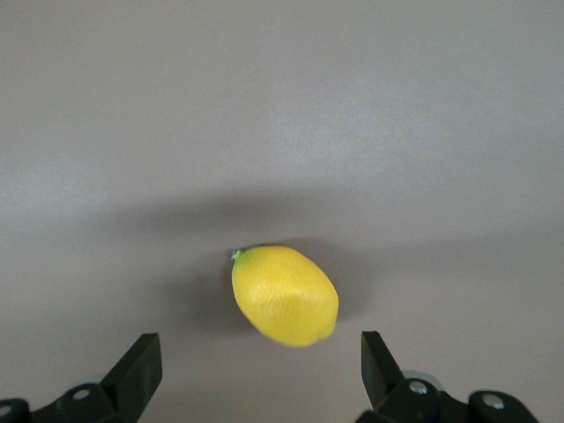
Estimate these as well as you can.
**Question:** Distance the end effector must still advance to draw even with the lemon?
**Answer:** 2.9 in

**Question:** Checking alignment with the lemon: does the arm go left or right?
**Answer:** right

